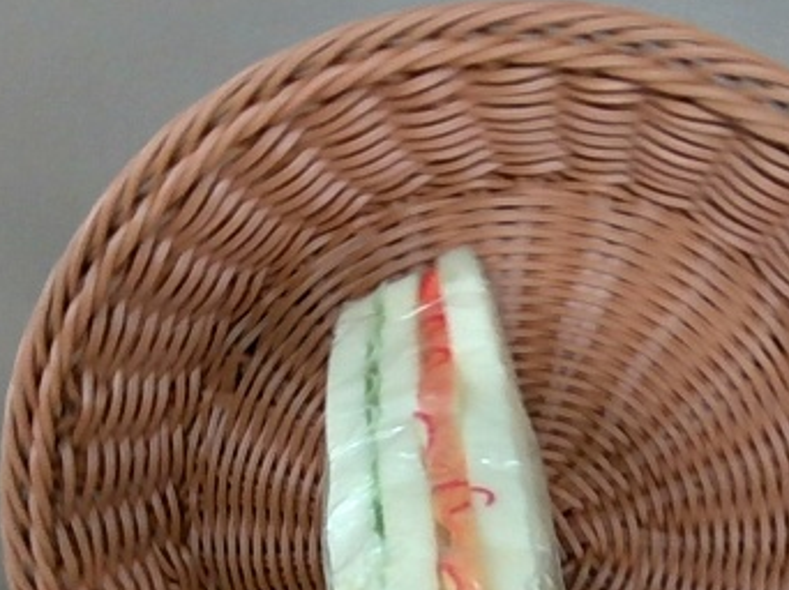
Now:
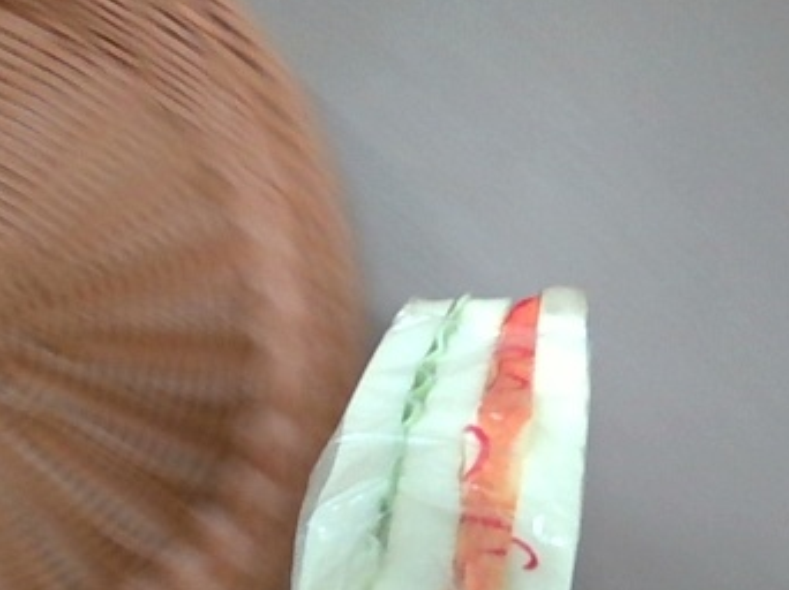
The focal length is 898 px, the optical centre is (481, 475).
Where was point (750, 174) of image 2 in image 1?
out of view
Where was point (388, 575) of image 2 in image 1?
moved
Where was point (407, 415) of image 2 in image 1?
moved
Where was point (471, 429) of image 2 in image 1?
moved
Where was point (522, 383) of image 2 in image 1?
moved
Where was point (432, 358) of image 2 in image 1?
moved
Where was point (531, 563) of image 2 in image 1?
moved
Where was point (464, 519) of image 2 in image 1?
moved
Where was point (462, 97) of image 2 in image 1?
out of view
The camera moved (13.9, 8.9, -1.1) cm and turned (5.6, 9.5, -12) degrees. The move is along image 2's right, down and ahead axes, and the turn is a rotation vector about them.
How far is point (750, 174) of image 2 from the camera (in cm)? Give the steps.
Match in image 1: out of view, so can't triangulate
Depth by eye ≈ 31.2 cm
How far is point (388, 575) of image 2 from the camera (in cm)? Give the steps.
Match in image 1: it moved, so can't triangulate
Depth by eye ≈ 14.3 cm
